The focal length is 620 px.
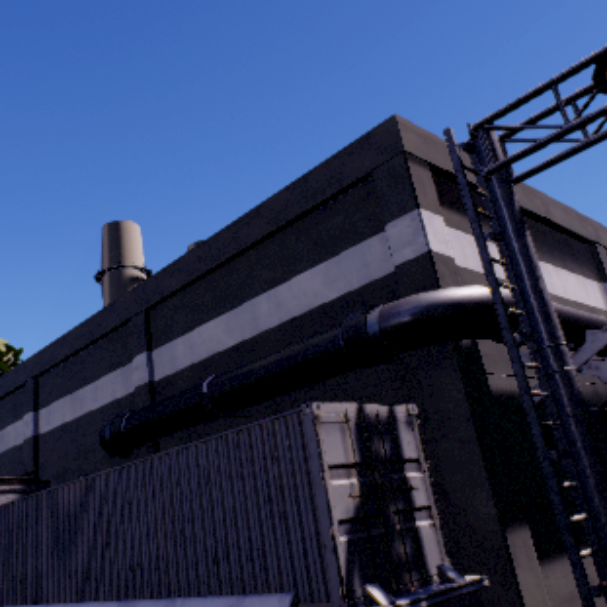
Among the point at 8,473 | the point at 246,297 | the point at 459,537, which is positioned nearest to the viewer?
the point at 459,537

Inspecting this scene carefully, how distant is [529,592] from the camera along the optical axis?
37.9ft

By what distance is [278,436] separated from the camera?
9455 millimetres

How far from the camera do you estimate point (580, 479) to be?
973 cm

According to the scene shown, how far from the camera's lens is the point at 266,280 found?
1721 cm

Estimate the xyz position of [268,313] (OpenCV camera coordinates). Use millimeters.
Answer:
(-998, 225, 16984)

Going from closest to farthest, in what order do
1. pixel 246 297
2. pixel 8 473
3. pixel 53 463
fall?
1. pixel 246 297
2. pixel 53 463
3. pixel 8 473

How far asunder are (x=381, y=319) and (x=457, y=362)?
5.72 ft

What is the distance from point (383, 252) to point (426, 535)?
6.59 m

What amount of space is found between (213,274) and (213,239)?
1078 mm

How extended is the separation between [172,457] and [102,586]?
332 centimetres

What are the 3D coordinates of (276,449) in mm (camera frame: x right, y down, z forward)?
(-434, 2149, 9418)

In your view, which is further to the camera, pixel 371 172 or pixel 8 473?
pixel 8 473

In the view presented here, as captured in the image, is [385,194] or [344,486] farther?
[385,194]

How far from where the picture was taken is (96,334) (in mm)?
23138

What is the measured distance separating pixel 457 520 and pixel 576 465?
3.20 metres

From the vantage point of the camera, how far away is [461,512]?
40.1ft

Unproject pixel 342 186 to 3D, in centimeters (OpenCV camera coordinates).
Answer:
(92, -291, 1526)

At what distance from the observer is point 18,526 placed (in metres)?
15.4

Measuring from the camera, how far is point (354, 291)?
15.0m

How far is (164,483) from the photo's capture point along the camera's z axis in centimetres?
1131

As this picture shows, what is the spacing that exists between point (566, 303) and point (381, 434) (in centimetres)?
1111
